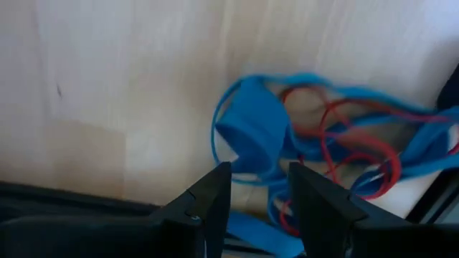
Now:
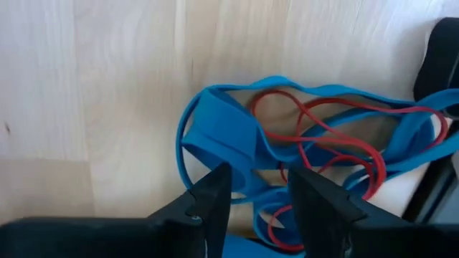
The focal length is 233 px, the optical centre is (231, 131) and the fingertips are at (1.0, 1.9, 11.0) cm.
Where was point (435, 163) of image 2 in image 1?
[446, 172]
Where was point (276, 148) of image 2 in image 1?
[300, 140]
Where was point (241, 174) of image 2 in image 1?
[269, 159]
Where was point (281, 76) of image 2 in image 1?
[314, 73]
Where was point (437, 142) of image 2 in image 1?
[451, 153]
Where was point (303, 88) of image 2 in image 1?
[333, 87]
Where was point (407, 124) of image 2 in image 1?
[425, 132]
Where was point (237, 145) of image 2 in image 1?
[270, 132]
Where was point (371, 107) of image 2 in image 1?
[393, 112]
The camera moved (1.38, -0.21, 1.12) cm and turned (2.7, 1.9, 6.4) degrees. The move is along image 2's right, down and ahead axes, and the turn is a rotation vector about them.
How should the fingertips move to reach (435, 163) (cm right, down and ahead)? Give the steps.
Match in image 1: (446, 172)
Lens distortion: small
Corrected for the turn = (446, 172) rotated by (-2.7, -1.9, -6.4) degrees = (437, 159)
Parallax in y = 159 - 163 = -4 px, too small to triangulate
Estimated depth ~ 16.7 cm
Right of the camera ~ 14.8 cm
Down from the camera ~ 2.3 cm
Offset = (right, down, depth) - fingertips = (14.8, 2.3, 16.7) - (1.0, 1.9, 11.0) = (13.8, 0.4, 5.7) cm
Between the fingers? no
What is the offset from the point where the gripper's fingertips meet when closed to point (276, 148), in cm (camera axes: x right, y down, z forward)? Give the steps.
Match in image 1: (300, 140)
Lens distortion: small
Corrected for the turn = (300, 140) rotated by (-2.7, -1.9, -6.4) degrees = (293, 144)
Parallax in x = 293 - 276 = 17 px
Pixels from centre = 293 - 231 = 62 px
Depth = (focal length * move right - pixels from centre * move ahead) / parallax = (233 * 1.38 - 62 * 1.12) / 17 = (321.54 - 69.44) / 17 = 252.1 / 17 = 14.8 cm
Right of the camera = (x - centre x) * depth / focal length = (276 - 231) * 14.8 / 233 = 2.9 cm
Down from the camera = (y - centre y) * depth / focal length = (148 - 131) * 14.8 / 233 = 1.1 cm
Offset = (right, down, depth) - fingertips = (2.9, 1.1, 14.8) - (1.0, 1.9, 11.0) = (1.9, -0.8, 3.8) cm
Between the fingers? no
